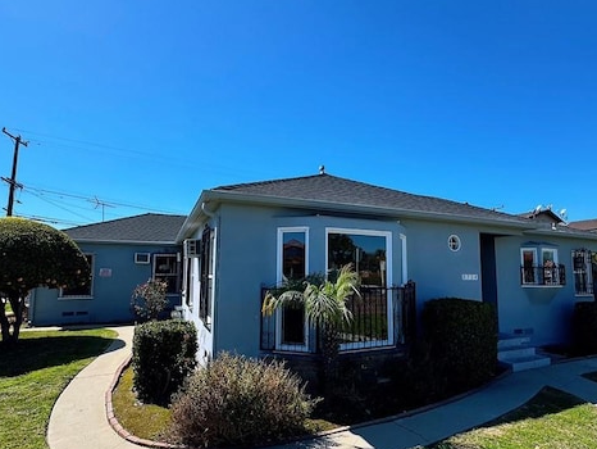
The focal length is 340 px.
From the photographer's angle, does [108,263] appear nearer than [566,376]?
No

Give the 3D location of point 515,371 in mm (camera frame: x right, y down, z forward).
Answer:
(4891, 3318, 7475)

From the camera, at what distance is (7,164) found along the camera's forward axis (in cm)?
1930

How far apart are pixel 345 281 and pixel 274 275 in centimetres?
144

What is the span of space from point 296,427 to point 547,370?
644 cm

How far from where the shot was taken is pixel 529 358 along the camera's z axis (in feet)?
26.0

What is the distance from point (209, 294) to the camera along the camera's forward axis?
7016 millimetres

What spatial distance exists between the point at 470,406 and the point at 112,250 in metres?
14.7

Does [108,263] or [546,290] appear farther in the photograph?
[108,263]

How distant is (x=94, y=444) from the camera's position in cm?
449

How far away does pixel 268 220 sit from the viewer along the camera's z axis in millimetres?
6431

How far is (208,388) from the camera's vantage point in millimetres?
4536

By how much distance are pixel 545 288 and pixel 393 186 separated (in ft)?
17.2

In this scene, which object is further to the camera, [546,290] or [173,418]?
[546,290]

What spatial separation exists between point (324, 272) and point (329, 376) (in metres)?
1.77

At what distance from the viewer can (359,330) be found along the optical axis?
20.8ft

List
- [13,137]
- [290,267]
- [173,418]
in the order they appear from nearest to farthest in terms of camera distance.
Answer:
[173,418], [290,267], [13,137]

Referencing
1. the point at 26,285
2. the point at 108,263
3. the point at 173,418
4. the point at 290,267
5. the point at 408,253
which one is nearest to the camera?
the point at 173,418

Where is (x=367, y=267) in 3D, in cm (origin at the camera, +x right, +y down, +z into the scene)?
(137, 87, 674)

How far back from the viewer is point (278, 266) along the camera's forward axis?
20.8 ft

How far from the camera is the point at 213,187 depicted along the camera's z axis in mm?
6485

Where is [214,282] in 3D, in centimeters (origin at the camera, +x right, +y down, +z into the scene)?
(-148, 106, 609)

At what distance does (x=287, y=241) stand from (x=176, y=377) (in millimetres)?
3315
